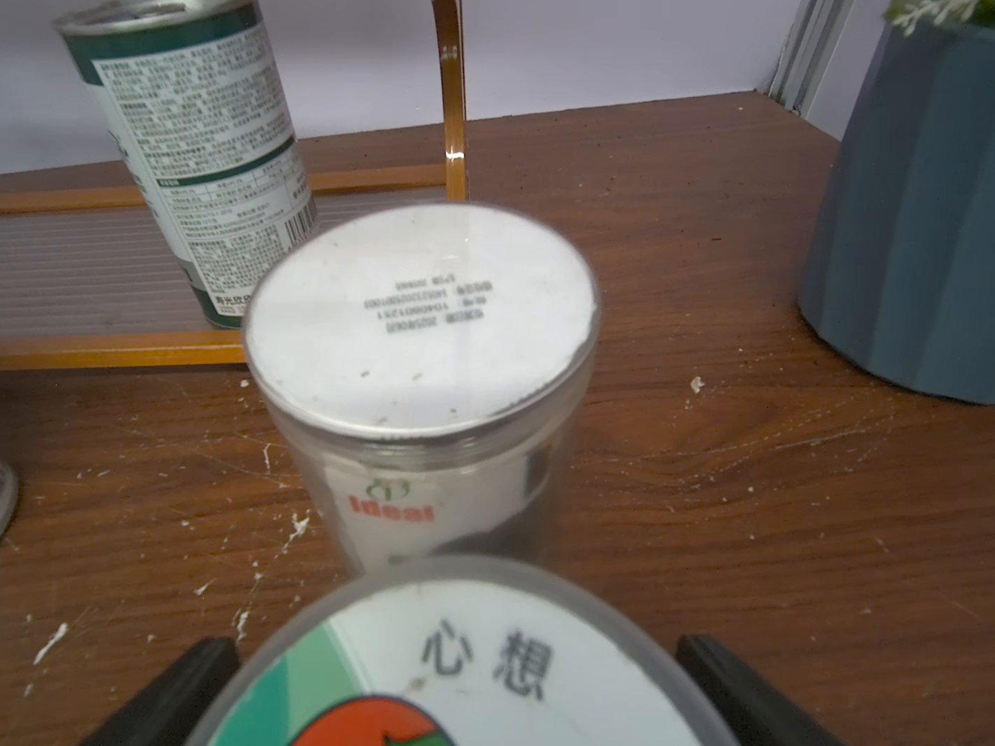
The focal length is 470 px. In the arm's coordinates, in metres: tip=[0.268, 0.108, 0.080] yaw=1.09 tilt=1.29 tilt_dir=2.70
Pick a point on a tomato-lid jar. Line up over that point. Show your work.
Tomato-lid jar: pixel (471, 718)
Going straight down, the gripper lands at: (438, 667)
Error right in the image ≈ 0.007 m
Error up in the image ≈ -0.016 m
Image right, in the arm's axes = (cos(yaw), sin(yaw)) = (cos(1.09), sin(1.09)) = (0.462, 0.887)
Image up, in the arm's axes = (-sin(yaw), cos(yaw)) = (-0.887, 0.462)
Move = error right × image right + error up × image up = 0.007 × (0.462, 0.887) + (-0.016) × (-0.887, 0.462) = (0.017, -0.001) m
Goal = tip + move = (0.268, 0.108) + (0.017, -0.001) = (0.285, 0.107) m
Length of the move = √(0.017² + (-0.001)²) = 0.017 m
Lined up before the move (within 0.02 m)? 0.017 < 0.02, so yes
